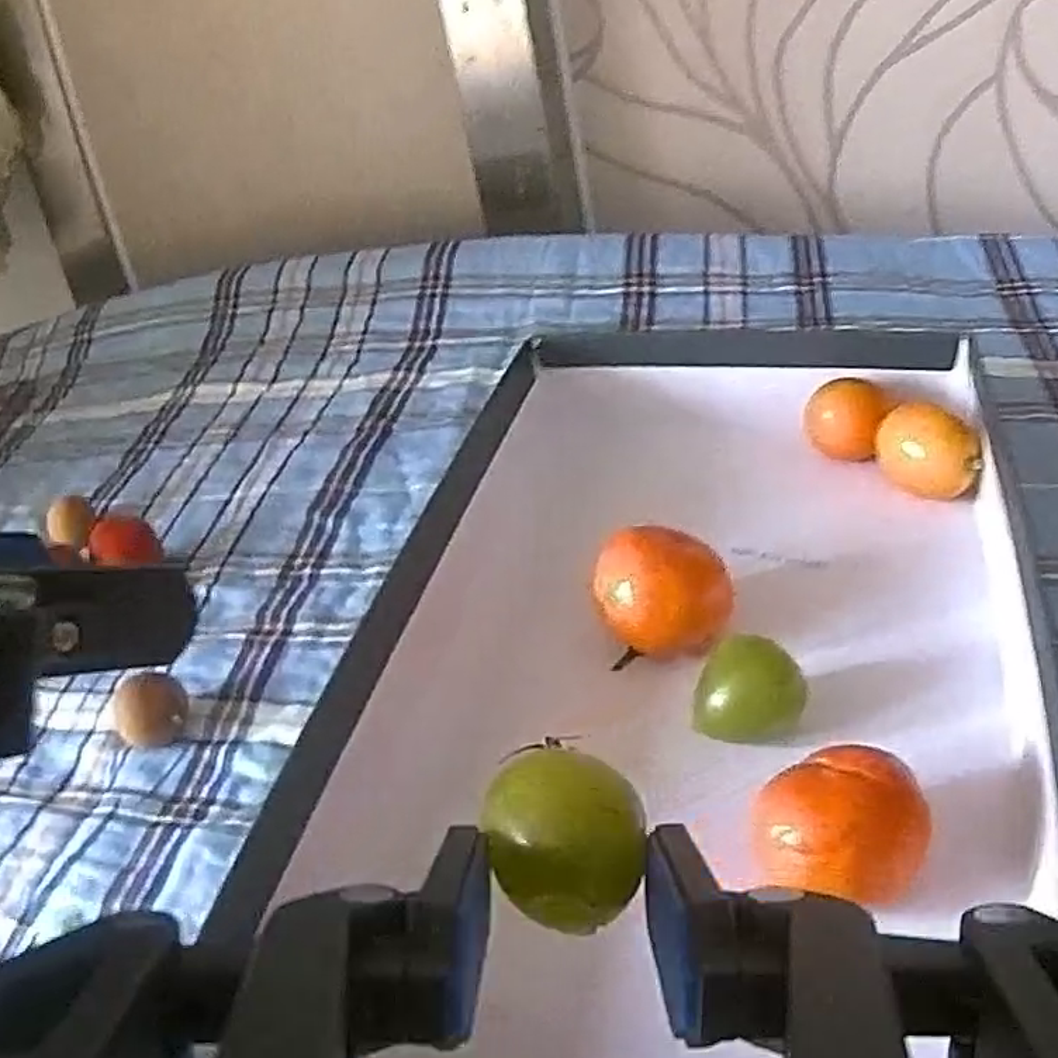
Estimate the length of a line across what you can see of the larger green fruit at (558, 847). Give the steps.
True size: about 2.5 cm
Edge pixels: (528, 919), (596, 758)
Apparent size = sqrt((596 - 528)^2 + (919 - 758)^2) = 175 px
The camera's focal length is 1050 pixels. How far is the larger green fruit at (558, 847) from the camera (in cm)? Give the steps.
Depth = focal length * true size / apparent size = 1050 * 2.5 / 175 = 15.0 cm
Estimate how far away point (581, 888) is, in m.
0.138
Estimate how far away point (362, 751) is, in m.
0.261
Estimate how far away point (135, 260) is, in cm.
70.0
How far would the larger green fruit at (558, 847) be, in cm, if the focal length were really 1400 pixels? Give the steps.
Depth = focal length * true size / apparent size = 1400 * 2.5 / 175 = 20.0 cm
